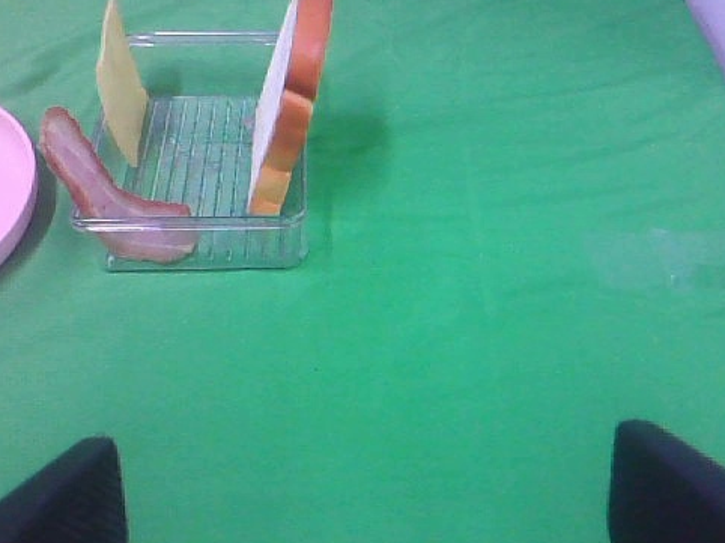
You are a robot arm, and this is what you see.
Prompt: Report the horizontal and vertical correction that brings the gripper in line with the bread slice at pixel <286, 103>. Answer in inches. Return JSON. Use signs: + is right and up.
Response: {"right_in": -1.3, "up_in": 0.7}

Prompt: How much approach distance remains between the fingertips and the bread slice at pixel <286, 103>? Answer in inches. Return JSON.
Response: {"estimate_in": 12.9}

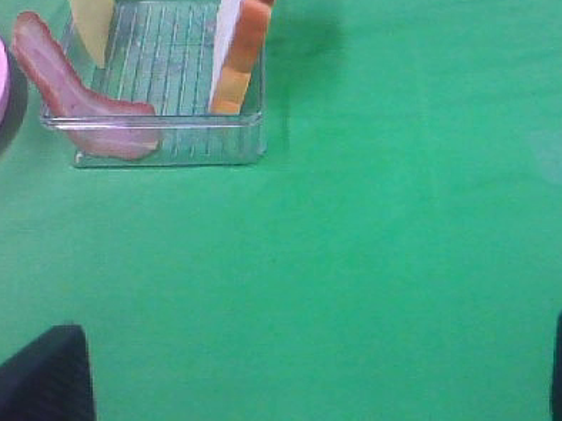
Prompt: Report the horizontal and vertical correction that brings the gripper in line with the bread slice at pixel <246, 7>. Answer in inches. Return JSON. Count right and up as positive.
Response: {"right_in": -1.3, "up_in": 0.7}

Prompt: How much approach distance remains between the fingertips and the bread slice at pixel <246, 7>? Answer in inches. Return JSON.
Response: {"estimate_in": 12.8}

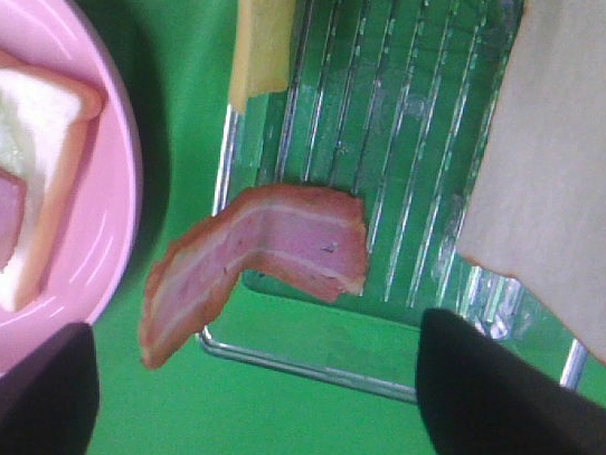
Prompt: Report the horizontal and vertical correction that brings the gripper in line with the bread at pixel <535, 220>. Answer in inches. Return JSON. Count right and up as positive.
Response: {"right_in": 3.6, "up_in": 0.2}

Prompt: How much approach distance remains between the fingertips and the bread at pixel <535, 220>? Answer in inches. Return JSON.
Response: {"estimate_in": 2.5}

